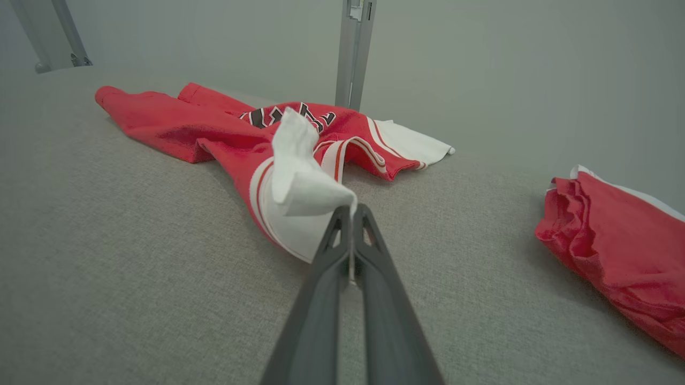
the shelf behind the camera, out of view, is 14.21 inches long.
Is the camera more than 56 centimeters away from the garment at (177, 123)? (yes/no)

no

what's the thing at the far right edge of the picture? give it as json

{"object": "folded red and white cloth"}

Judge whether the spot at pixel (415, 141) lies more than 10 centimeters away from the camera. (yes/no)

yes

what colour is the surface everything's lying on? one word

grey

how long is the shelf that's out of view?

the shelf is 14.21 inches long.

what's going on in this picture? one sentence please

a gripper is holding the white part of a crumpled red and white garment above a grey surface, with another red and white piece of fabric off to the right.

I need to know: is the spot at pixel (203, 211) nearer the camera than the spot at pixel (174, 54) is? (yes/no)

yes

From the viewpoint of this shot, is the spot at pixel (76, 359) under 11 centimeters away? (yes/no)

no

